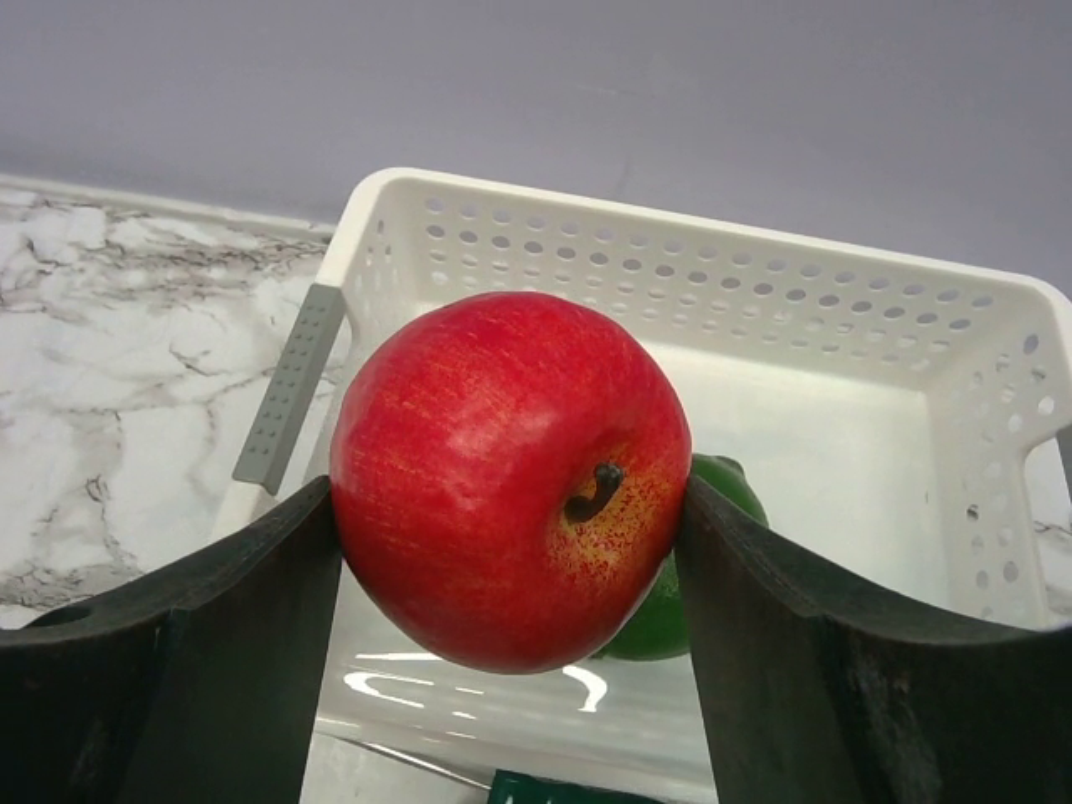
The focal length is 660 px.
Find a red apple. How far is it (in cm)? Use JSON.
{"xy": [505, 478], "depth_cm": 10.7}
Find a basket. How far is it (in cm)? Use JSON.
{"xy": [754, 277], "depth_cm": 28.8}
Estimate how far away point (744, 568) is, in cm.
9.4
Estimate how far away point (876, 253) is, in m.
0.270
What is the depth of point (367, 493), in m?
0.114
